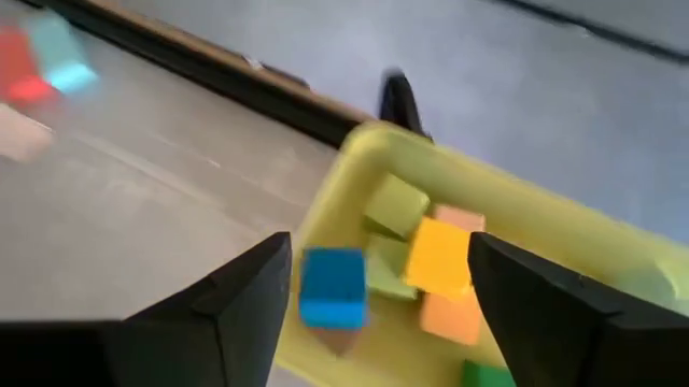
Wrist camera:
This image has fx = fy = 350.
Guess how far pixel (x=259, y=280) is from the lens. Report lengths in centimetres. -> 7.8 cm
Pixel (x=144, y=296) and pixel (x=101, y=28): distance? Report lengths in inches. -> 8.7 in
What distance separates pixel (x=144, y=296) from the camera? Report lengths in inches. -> 8.7 in
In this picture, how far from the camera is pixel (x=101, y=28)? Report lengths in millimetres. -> 281 mm
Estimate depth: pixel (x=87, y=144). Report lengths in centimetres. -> 25.7 cm
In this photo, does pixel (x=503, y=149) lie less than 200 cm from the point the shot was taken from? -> yes
